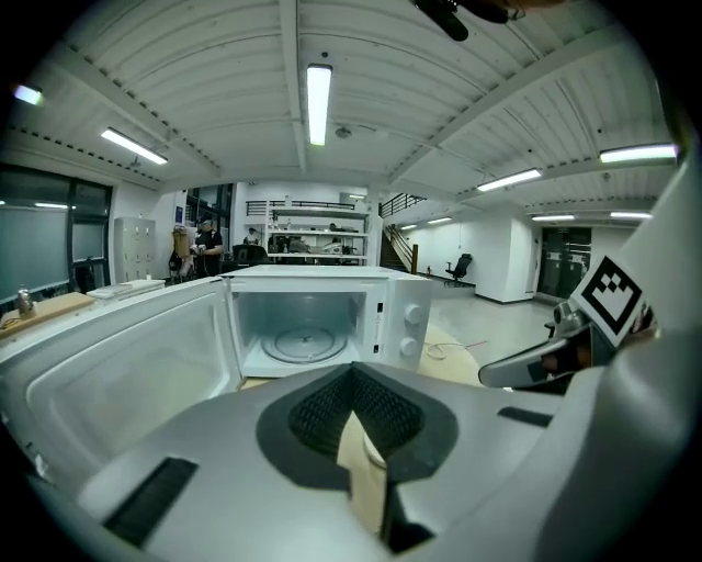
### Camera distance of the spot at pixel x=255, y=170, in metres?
2.833 m.

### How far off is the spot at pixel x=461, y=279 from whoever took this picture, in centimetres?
474.4 cm.

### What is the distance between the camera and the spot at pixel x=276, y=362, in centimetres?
35.0 cm.

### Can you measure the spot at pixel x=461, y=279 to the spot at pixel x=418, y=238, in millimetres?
2088 mm.

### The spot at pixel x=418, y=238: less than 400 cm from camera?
No.

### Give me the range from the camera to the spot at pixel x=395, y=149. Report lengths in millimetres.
2354 mm.

